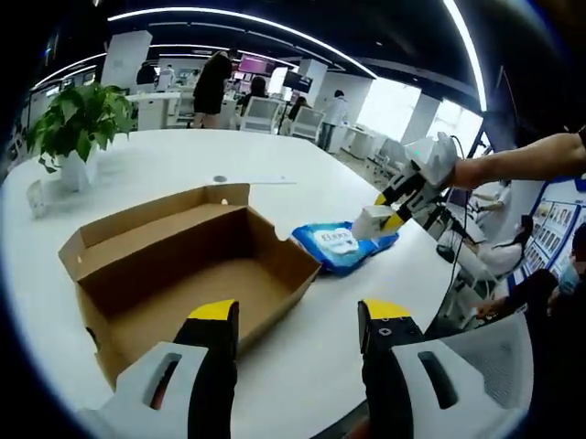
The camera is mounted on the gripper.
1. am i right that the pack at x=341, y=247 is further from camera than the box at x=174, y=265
Yes
